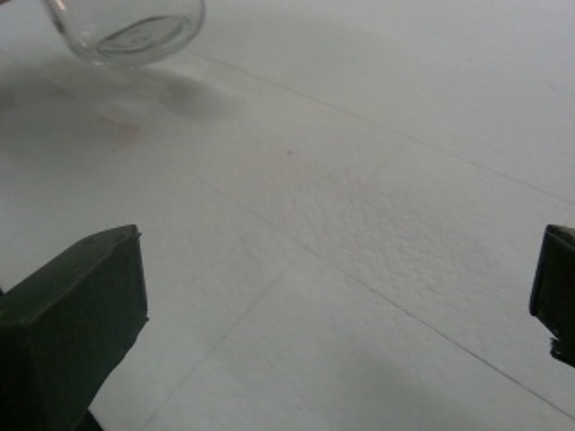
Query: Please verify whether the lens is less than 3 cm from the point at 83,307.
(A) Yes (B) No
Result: B
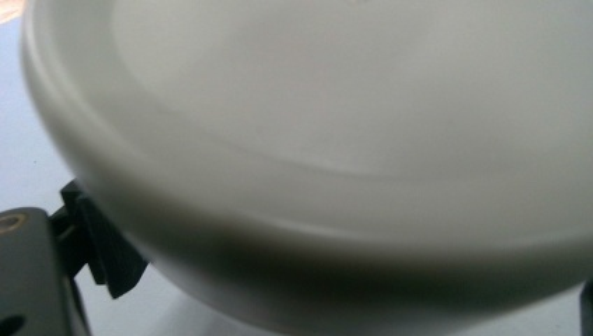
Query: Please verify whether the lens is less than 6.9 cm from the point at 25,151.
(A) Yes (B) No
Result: B
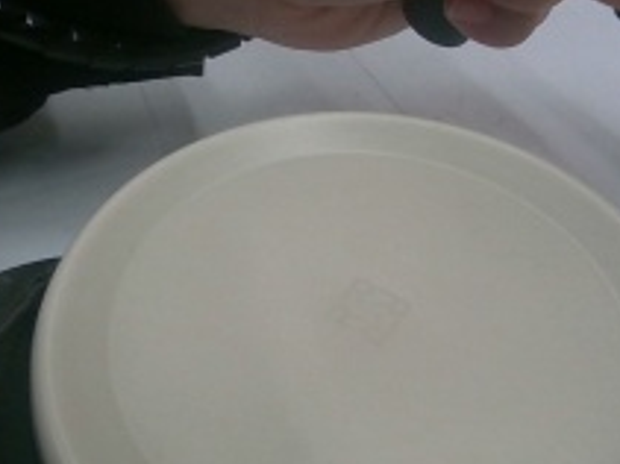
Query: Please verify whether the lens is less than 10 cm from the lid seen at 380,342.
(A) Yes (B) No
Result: A
